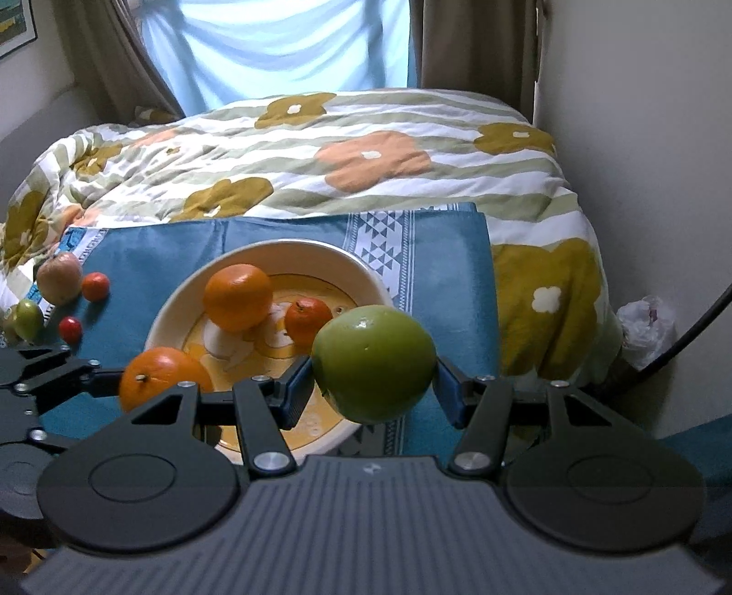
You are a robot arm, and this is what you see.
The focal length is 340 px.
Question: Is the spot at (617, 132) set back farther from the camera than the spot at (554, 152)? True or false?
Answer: false

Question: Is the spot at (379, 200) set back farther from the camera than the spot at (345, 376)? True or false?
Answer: true

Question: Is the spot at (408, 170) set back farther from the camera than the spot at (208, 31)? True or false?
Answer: false

